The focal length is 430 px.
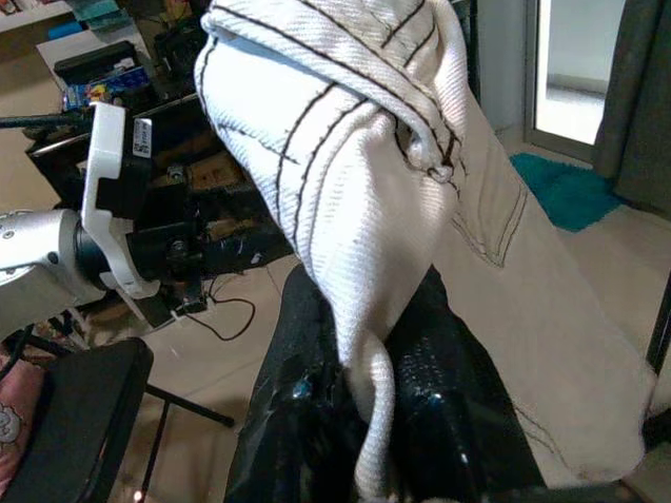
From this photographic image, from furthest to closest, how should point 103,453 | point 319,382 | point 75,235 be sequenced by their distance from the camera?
point 103,453 > point 75,235 > point 319,382

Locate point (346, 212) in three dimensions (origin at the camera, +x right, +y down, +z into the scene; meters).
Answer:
(0.002, -0.005, 0.060)

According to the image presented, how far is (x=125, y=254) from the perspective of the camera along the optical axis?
0.743ft

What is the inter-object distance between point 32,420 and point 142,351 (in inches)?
8.55

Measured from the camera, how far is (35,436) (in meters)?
0.780

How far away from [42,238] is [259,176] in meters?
0.214

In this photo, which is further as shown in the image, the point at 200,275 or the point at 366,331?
the point at 200,275

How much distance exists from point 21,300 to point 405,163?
0.253m

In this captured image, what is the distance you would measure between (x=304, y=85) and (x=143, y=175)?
0.514ft

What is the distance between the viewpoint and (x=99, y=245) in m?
0.220

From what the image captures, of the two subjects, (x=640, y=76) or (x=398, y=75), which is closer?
(x=398, y=75)

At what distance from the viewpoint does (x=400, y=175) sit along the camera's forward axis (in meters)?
0.065

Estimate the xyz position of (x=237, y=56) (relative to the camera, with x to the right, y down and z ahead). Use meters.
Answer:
(-0.017, -0.034, 0.073)

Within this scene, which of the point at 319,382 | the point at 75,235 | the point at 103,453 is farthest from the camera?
the point at 103,453

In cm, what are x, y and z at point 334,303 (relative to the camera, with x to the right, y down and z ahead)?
(0.0, 0.8, 6.2)

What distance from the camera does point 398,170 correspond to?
6.5 cm

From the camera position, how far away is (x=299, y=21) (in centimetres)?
6.5

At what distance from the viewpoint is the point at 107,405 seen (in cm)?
80.0

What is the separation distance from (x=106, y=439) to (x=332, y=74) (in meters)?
0.893

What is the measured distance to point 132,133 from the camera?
7.77 inches

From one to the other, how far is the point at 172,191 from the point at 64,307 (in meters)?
0.097

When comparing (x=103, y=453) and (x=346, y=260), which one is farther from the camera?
(x=103, y=453)

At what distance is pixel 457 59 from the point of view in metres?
0.084
